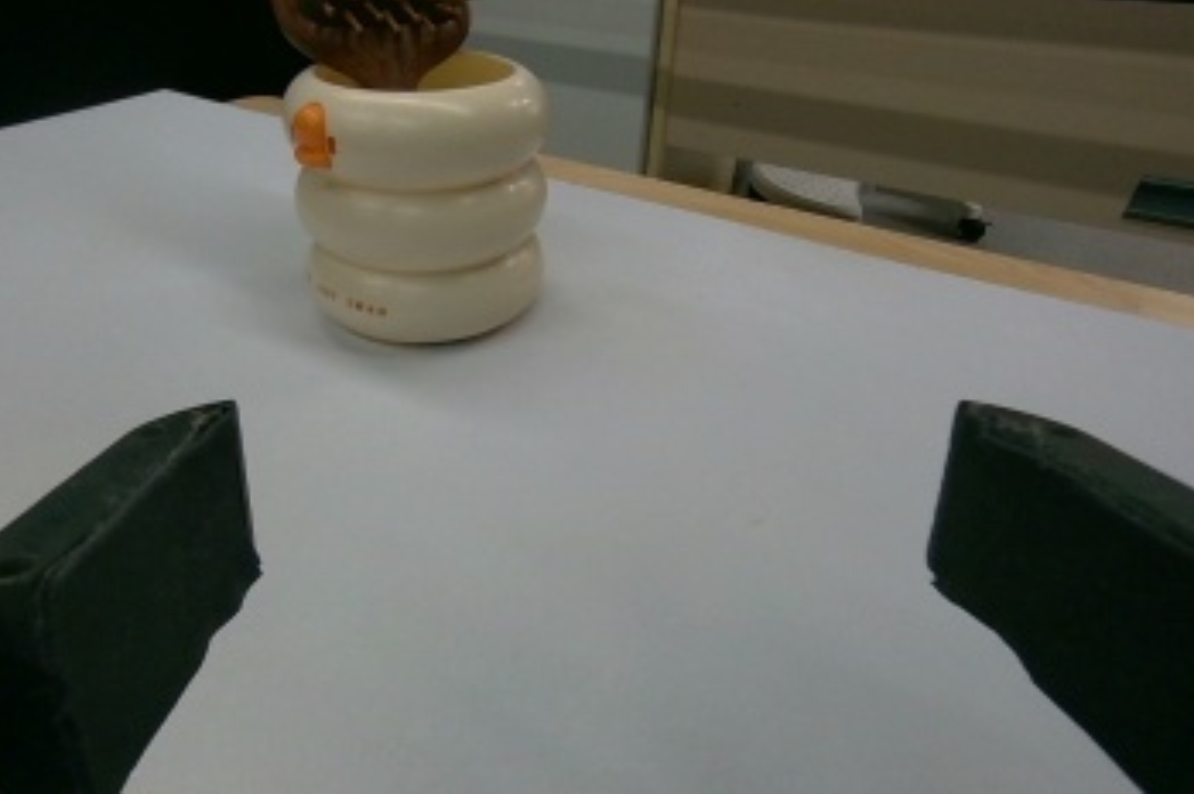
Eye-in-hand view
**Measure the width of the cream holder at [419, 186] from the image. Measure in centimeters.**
9.8 centimeters

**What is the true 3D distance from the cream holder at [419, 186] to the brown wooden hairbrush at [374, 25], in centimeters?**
6.6 centimeters

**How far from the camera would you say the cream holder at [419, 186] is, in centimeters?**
26.7 centimeters

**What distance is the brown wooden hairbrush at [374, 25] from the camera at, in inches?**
10.9 inches

